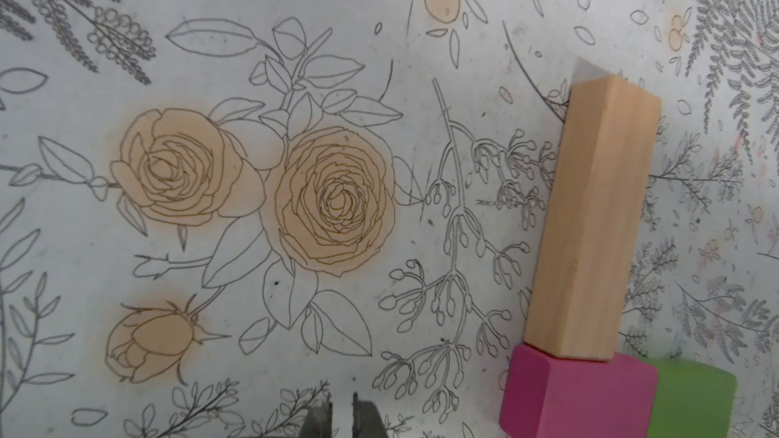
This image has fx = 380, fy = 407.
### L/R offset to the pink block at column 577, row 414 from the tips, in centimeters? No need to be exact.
Right: 8cm

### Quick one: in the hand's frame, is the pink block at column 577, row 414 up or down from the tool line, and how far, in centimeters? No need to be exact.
Down: 3cm

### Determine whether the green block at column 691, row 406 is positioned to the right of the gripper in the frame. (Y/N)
Y

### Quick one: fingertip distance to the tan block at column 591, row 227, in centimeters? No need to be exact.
10cm

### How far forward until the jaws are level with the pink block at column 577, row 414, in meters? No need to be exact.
0.02m

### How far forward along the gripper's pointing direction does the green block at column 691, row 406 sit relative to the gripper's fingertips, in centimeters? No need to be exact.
4cm

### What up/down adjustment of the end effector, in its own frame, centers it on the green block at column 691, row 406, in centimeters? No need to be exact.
Down: 5cm

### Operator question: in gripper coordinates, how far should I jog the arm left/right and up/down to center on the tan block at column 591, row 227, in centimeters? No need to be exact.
Right: 8cm / up: 3cm

